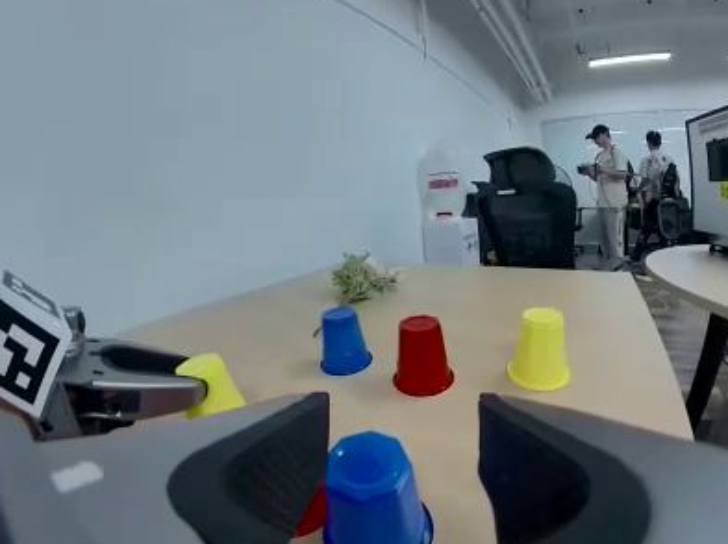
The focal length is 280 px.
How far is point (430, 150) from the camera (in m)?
1.794
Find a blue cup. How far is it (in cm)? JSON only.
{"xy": [369, 506], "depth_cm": 10.7}
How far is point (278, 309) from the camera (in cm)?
63.6
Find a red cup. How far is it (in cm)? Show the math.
Position in the image: (423, 367)
Endpoints: (399, 355), (445, 355)
Size in pixels = 445 - 399 = 46 px
Physical size ≈ 5.1 cm
Distance from the camera = focal length × physical size / size in pixels = 280 × 5.1 / 46 = 31.0 cm
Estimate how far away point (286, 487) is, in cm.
6.5
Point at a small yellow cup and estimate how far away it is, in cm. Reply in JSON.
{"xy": [538, 367], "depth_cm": 27.6}
